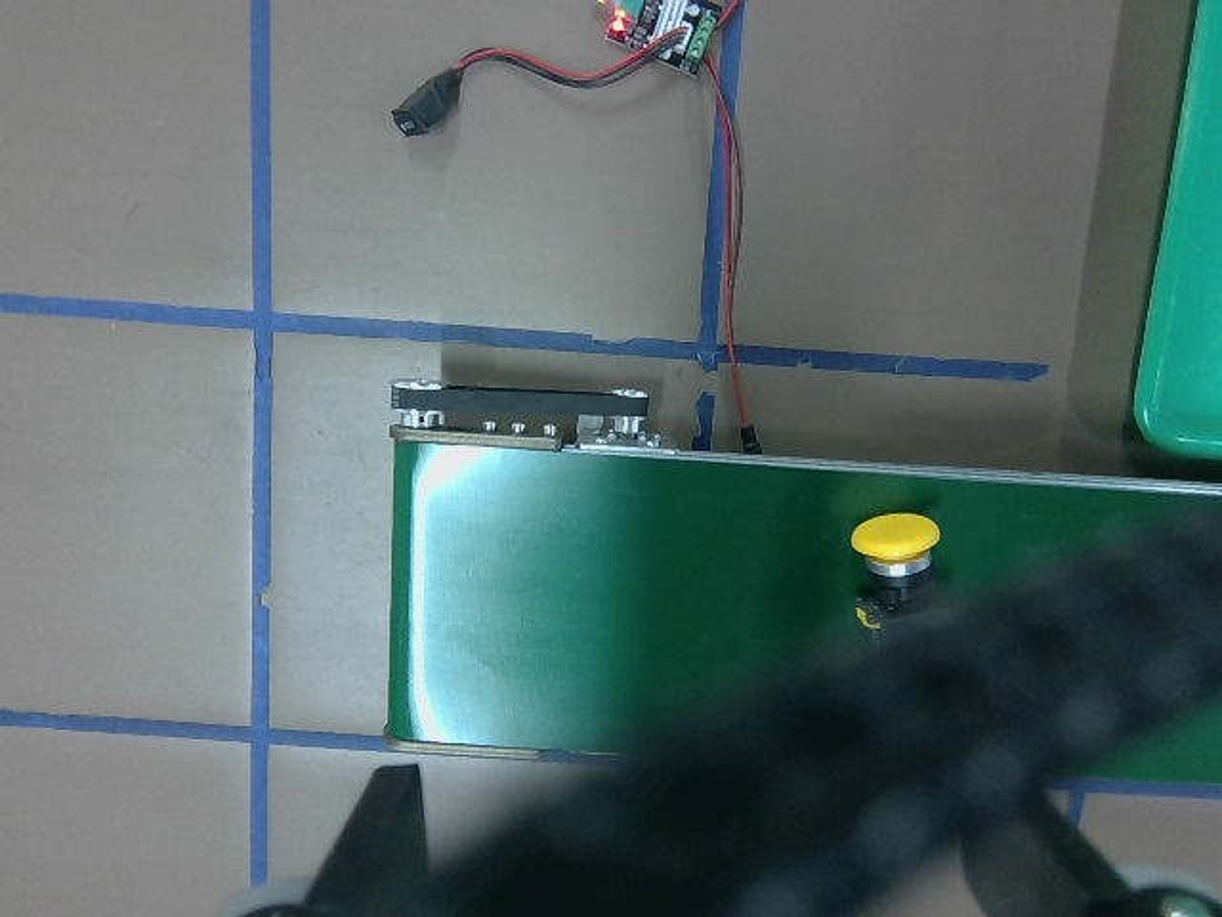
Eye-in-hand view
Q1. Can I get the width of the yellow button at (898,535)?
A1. About 0.9 in.

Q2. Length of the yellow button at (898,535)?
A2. About 1.5 in.

